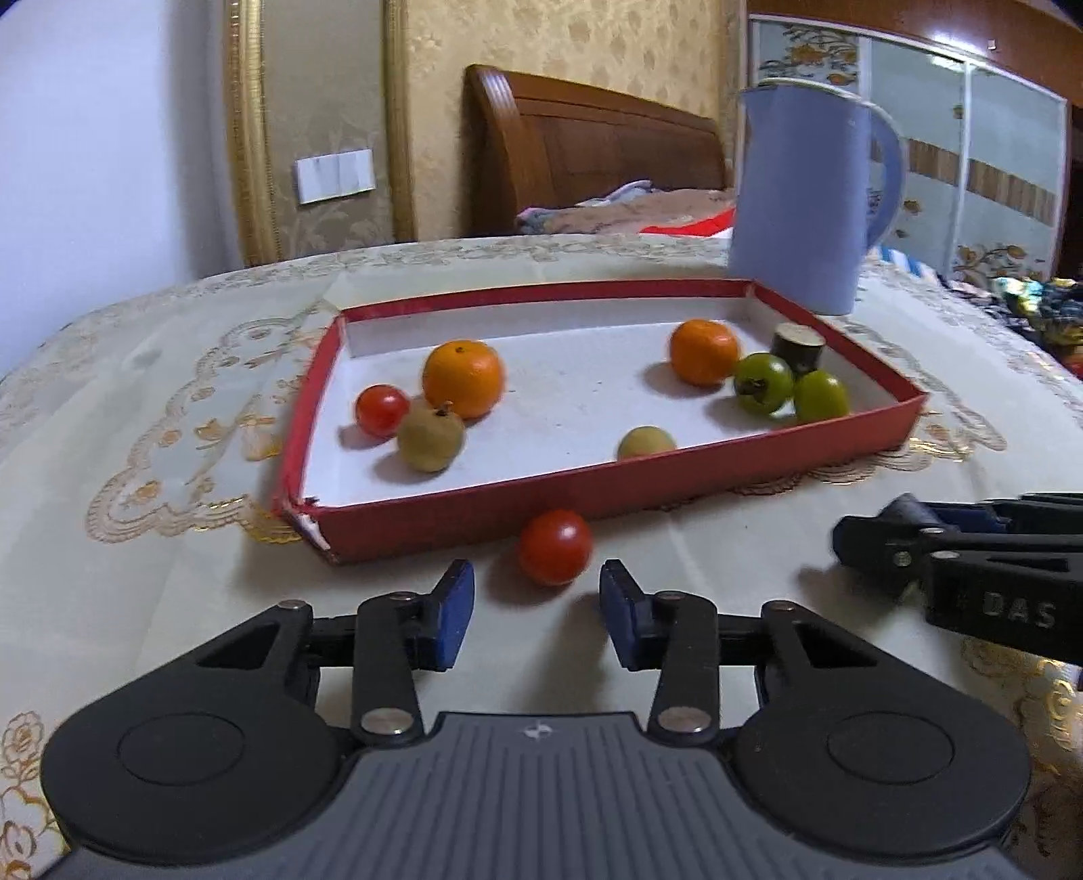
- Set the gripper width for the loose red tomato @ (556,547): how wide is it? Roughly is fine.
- 1 inch.
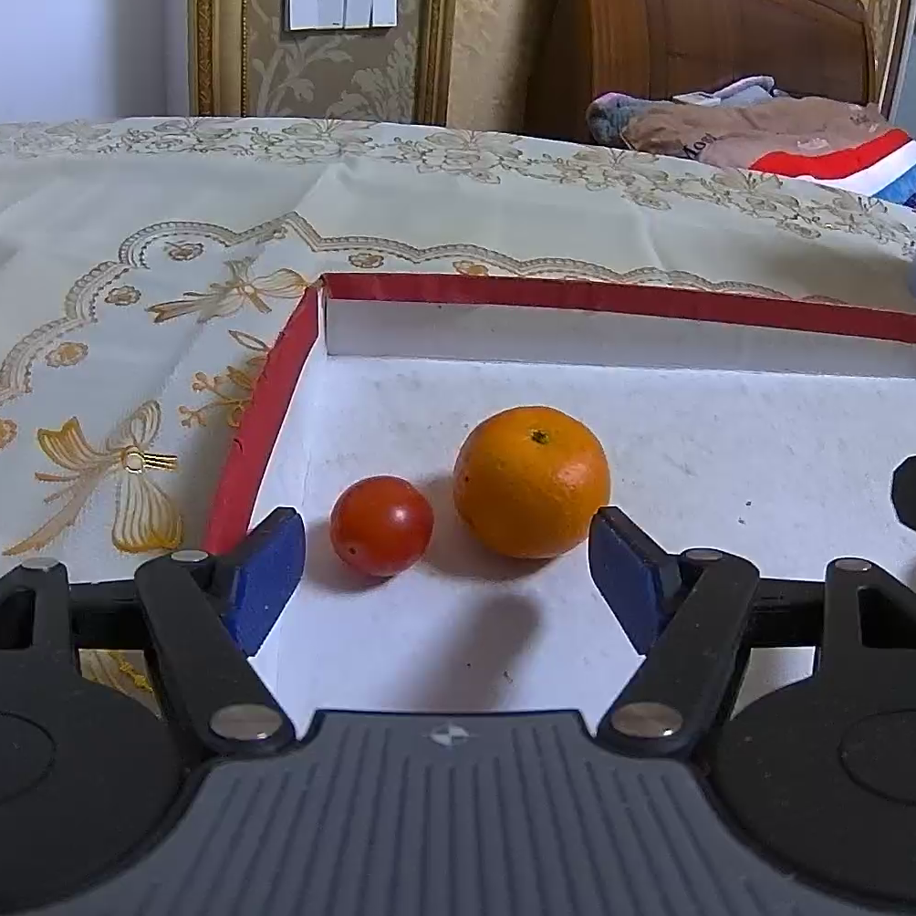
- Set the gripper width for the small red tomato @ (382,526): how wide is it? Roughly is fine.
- 1 inch.
